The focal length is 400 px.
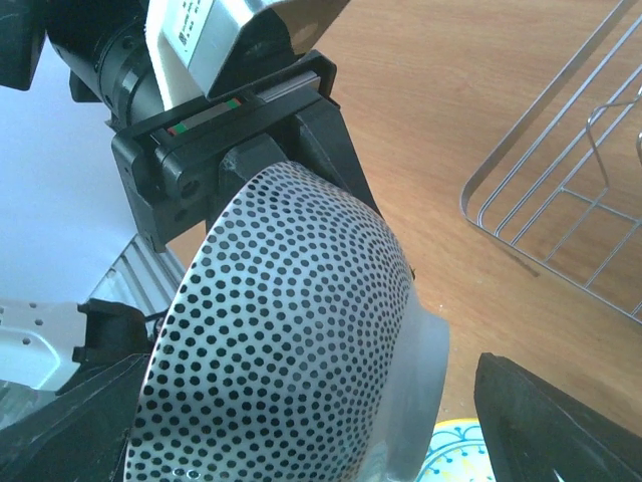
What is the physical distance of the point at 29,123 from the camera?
525 mm

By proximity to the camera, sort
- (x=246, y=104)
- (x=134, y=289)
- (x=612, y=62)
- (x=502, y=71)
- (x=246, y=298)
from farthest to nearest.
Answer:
(x=134, y=289) > (x=502, y=71) > (x=612, y=62) > (x=246, y=104) > (x=246, y=298)

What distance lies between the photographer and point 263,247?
86mm

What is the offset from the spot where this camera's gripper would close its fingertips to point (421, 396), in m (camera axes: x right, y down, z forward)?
(0.026, 0.007, 0.005)

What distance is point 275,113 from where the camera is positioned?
0.15 meters

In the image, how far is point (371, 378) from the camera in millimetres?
89

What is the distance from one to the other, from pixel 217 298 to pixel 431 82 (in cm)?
45.4

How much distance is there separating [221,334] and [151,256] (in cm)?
61.0

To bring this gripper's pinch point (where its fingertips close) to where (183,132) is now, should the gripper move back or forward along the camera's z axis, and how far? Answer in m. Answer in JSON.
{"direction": "forward", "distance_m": 0.037}

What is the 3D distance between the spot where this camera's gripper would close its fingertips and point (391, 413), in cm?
2.0

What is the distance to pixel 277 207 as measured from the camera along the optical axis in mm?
93

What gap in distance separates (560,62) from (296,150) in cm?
35.6

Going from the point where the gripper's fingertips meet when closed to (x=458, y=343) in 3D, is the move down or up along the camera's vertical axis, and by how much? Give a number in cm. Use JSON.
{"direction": "down", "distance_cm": 5.3}

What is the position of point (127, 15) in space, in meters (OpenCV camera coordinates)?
(-0.084, -0.098, 0.171)

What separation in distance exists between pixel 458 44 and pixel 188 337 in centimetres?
49.6

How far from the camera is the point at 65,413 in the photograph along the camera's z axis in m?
0.06

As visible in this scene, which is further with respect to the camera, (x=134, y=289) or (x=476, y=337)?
(x=134, y=289)

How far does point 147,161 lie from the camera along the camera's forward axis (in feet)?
0.43

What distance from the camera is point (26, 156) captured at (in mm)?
540

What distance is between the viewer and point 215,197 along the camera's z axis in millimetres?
151

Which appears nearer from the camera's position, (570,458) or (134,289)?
(570,458)

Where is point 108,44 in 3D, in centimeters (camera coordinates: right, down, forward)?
(-9.0, -8.3, 16.8)

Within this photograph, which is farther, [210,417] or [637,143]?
[637,143]

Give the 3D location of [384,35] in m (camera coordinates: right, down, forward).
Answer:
(0.093, -0.283, 0.548)

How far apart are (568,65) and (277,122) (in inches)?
13.98

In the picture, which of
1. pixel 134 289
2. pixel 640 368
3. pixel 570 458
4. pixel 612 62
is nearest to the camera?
pixel 570 458

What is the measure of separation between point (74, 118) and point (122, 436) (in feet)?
1.98
